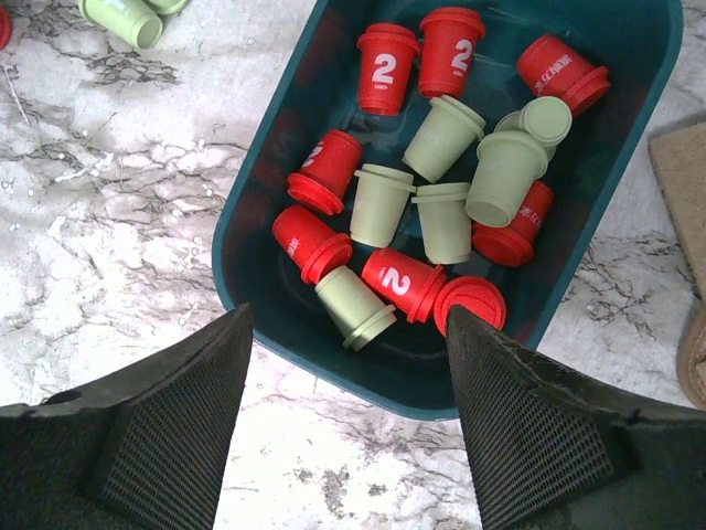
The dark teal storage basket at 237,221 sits 8.8 inches from the camera.
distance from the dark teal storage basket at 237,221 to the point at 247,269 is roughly 1.2 inches
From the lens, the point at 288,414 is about 11.0 inches away.
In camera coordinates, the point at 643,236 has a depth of 10.0 inches.
